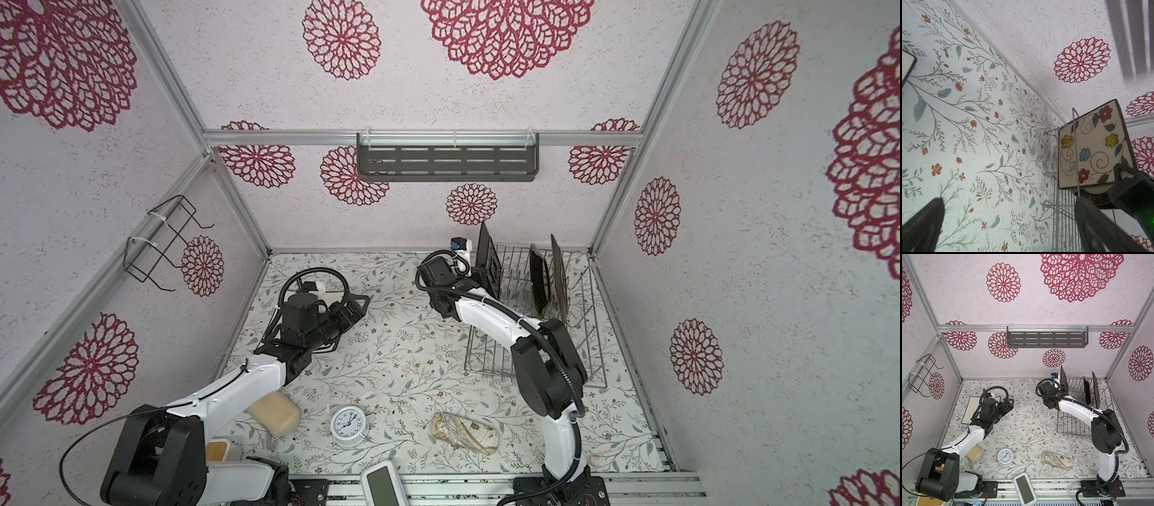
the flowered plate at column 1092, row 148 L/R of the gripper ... Right.
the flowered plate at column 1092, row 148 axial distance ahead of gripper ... 25.4cm.
